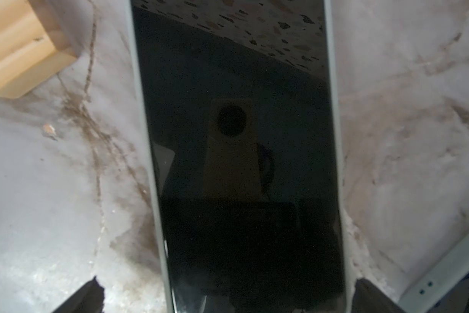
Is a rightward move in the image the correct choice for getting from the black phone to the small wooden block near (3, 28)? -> No.
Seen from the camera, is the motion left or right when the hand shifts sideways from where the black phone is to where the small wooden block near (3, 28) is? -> Left.
